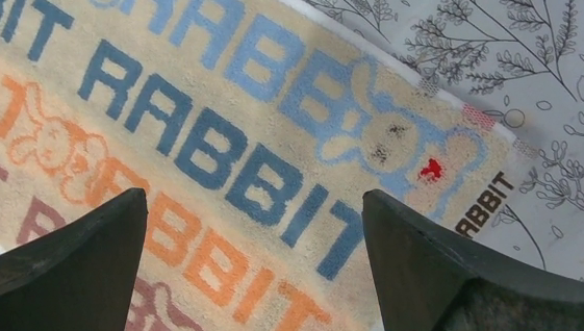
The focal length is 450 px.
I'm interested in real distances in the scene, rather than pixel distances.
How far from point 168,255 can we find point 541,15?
245 millimetres

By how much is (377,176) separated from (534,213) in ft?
0.252

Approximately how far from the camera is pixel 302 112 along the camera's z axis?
9.90 inches

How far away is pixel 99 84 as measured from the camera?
0.280 meters

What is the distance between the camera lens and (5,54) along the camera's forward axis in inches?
11.59

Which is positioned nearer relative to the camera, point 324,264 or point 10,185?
point 324,264

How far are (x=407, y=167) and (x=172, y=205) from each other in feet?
0.470

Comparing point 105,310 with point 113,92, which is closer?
point 105,310

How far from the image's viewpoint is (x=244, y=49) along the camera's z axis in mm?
253

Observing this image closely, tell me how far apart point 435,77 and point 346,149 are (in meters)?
0.058

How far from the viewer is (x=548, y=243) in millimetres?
233

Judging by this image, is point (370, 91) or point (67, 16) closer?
point (370, 91)

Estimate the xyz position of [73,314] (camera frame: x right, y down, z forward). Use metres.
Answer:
(-0.044, 0.030, 0.089)

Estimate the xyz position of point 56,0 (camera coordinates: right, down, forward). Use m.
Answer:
(-0.154, -0.108, 0.278)

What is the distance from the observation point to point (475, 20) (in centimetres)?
22.3

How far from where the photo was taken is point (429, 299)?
9.6 centimetres

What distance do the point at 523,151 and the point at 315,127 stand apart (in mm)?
103

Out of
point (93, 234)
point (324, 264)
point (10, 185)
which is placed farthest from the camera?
point (10, 185)

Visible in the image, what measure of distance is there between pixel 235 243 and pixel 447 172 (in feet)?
0.415

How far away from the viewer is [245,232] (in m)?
0.271

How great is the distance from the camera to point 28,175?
1.002 feet

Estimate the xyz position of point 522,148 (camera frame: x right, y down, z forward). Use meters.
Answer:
(0.112, -0.009, 0.228)

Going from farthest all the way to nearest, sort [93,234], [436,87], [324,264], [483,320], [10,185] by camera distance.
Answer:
1. [10,185]
2. [324,264]
3. [436,87]
4. [93,234]
5. [483,320]
